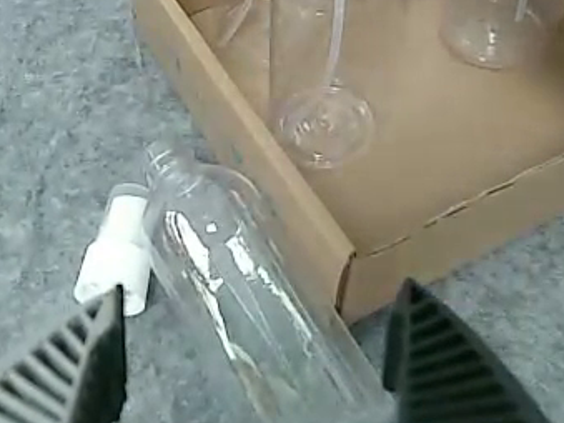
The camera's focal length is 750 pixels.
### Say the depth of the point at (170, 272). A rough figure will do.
Roughly 0.24 m.

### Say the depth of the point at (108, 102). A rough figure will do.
Roughly 0.29 m.

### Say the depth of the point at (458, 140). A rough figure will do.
Roughly 0.29 m.

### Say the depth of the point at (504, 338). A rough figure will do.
Roughly 0.25 m.

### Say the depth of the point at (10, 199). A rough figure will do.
Roughly 0.27 m.

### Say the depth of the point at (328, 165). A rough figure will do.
Roughly 0.28 m.

